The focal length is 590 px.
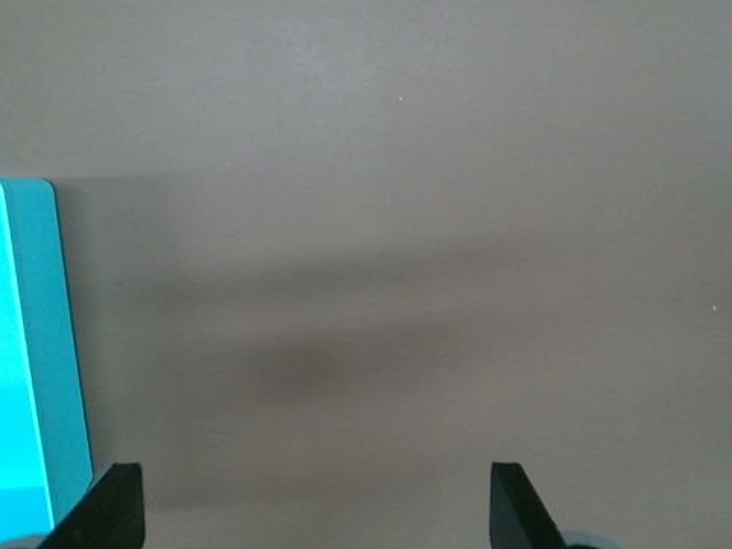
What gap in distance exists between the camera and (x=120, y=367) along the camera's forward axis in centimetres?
56.5

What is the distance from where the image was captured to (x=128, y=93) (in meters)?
0.507

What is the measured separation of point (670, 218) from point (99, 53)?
54.5cm

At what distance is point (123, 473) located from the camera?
0.141 metres

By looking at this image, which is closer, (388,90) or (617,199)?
(388,90)

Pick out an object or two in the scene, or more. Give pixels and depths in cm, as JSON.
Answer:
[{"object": "cyan tray", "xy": [32, 335], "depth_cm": 46.2}]

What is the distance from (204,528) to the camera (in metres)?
0.609

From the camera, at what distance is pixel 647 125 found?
541 mm

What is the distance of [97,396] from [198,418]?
0.325 ft

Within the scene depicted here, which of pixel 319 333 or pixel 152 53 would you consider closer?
pixel 152 53

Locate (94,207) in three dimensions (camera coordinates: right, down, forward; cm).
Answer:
(-24.7, -6.1, 52.8)

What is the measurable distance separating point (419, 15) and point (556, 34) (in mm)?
124

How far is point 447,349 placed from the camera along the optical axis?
57.9 cm

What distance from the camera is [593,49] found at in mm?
522

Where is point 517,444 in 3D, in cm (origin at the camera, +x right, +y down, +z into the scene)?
(15.3, 17.2, 60.7)

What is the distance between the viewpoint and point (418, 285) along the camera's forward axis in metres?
0.563

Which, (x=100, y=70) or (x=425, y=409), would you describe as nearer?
(x=100, y=70)

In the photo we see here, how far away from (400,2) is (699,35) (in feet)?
0.898
